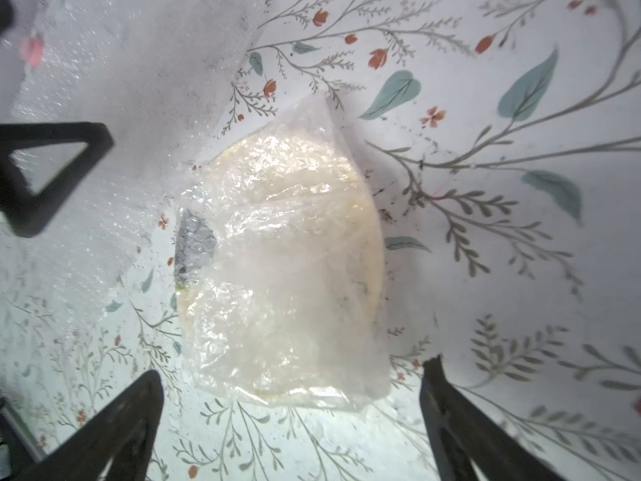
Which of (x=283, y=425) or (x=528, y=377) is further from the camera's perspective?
(x=283, y=425)

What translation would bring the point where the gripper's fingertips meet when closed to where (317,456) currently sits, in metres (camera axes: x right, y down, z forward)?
(0.007, 0.067, 0.062)

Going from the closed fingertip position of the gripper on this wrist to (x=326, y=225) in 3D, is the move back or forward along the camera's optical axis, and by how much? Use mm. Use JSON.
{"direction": "forward", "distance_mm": 43}

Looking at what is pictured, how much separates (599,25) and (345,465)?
22.7 cm

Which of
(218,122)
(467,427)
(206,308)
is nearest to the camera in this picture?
(467,427)

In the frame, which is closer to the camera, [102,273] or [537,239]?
[537,239]

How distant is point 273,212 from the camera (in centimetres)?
15.0

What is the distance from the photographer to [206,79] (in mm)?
223

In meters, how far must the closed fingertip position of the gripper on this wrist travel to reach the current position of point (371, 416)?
0.07

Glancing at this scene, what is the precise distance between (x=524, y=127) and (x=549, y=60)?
0.095 ft

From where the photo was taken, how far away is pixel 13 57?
1.440 feet

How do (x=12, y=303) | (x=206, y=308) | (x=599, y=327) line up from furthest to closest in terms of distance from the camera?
(x=12, y=303)
(x=206, y=308)
(x=599, y=327)

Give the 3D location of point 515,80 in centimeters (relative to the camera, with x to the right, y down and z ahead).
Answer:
(9.1, -7.0, 13.6)

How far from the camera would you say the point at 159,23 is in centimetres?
26.0

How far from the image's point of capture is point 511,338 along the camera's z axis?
0.420 ft

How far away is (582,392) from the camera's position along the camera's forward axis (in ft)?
0.39

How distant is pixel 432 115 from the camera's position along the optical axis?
0.15 m

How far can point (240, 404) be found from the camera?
18.1 centimetres

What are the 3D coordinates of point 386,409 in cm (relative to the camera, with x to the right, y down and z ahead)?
(3.3, 8.1, 14.5)

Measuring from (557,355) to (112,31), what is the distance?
488mm

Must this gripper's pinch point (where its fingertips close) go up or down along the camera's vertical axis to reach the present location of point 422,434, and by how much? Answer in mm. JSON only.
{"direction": "down", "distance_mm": 39}

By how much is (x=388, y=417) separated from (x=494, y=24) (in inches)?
7.56

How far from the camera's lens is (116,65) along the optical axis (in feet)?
0.95

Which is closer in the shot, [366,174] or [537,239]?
[537,239]

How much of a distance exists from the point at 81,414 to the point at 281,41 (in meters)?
0.39

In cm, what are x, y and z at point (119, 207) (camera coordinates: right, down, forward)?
(-21.3, -3.3, 26.1)

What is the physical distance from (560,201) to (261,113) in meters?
0.18
